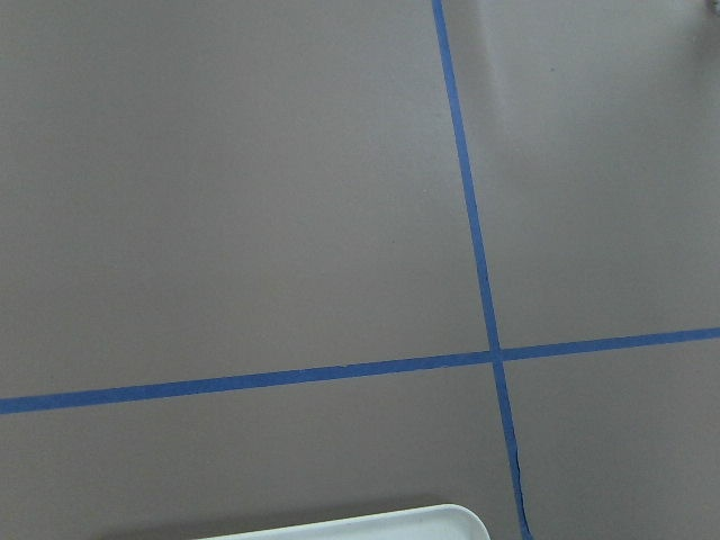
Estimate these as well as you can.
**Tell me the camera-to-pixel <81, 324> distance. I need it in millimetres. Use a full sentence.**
The depth of pixel <81, 324> is 373mm.

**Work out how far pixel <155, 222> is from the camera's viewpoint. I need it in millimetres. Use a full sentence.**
The z-distance from the camera to pixel <155, 222> is 403mm.

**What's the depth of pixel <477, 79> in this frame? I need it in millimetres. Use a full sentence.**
In camera coordinates, pixel <477, 79> has a depth of 512mm.

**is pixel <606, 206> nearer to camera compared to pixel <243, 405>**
no

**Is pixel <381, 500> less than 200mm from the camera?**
no

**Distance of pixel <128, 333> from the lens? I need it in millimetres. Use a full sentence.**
The camera is separated from pixel <128, 333> by 379mm.

